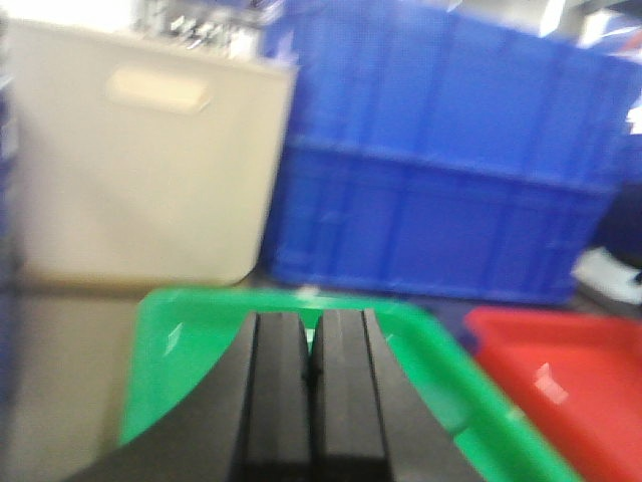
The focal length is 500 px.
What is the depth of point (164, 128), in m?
0.439
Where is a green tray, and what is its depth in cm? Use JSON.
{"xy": [188, 325], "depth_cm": 42.6}
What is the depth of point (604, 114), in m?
0.580
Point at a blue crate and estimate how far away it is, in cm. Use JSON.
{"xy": [364, 218], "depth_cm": 55.5}
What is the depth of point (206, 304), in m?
0.430
